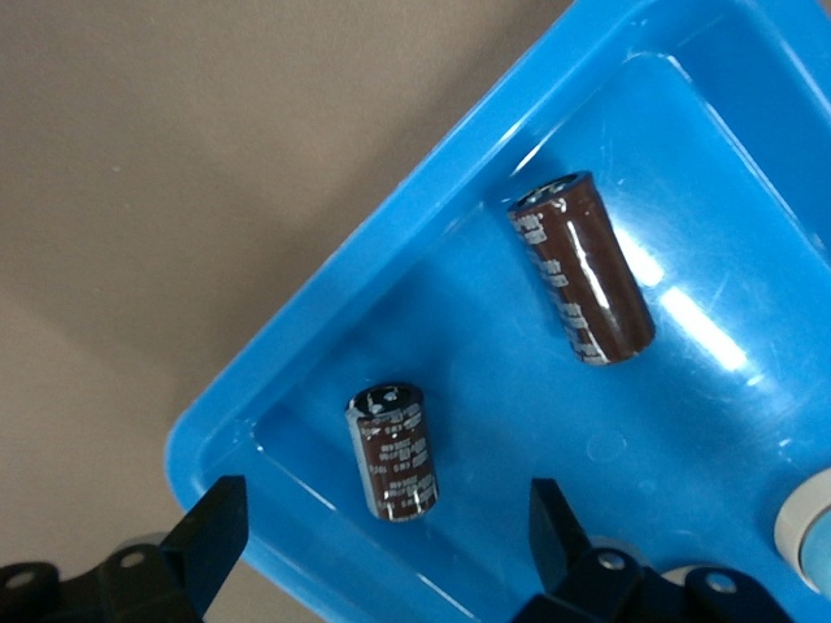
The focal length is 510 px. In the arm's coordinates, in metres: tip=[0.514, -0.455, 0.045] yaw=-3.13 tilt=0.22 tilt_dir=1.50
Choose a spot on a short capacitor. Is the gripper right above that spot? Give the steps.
Short capacitor: at (391, 452)
Going straight down, the gripper lands at: (392, 467)
Offset right in the picture ≈ 0.000 m
Offset up in the picture ≈ 0.006 m
Picture right, in the arm's axes = (cos(yaw), sin(yaw)) = (cos(-3.13), sin(-3.13)) = (-1.000, -0.012)
Picture up, in the arm's axes = (-sin(yaw), cos(yaw)) = (0.012, -1.000)
Move = offset right × picture right + offset up × picture up = 0.000 × (-1.000, -0.012) + 0.006 × (0.012, -1.000) = (0.000, -0.006) m
New position = tip + move = (0.514, -0.455) + (0.000, -0.006) = (0.514, -0.461) m
Distance to move = √(0.000² + (-0.006)²) = 0.006 m
Lined up (within 0.02 m)? 0.006 < 0.02, so yes
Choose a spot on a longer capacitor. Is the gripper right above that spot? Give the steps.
Longer capacitor: at (581, 268)
Going straight down, the gripper lands at: (392, 467)
Offset right in the picture ≈ 0.064 m
Offset up in the picture ≈ 0.073 m
Picture right, in the arm's axes = (cos(yaw), sin(yaw)) = (cos(-3.13), sin(-3.13)) = (-1.000, -0.012)
Picture up, in the arm's axes = (-sin(yaw), cos(yaw)) = (0.012, -1.000)
Move = offset right × picture right + offset up × picture up = 0.064 × (-1.000, -0.012) + 0.073 × (0.012, -1.000) = (-0.063, -0.074) m
New position = tip + move = (0.514, -0.455) + (-0.063, -0.074) = (0.451, -0.529) m
Distance to move = √((-0.063)² + (-0.074)²) = 0.097 m
Lined up (within 0.02 m)? 0.097 ≥ 0.02, so no
